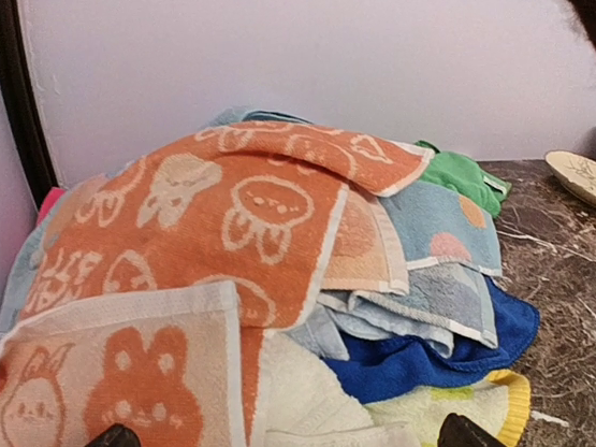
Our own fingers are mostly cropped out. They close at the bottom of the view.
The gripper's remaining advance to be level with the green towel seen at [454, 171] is 33.8 cm.
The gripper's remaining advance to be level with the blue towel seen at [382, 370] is 8.1 cm.
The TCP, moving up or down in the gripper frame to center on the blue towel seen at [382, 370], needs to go 4.7 cm down.
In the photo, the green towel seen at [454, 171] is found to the right of the gripper.
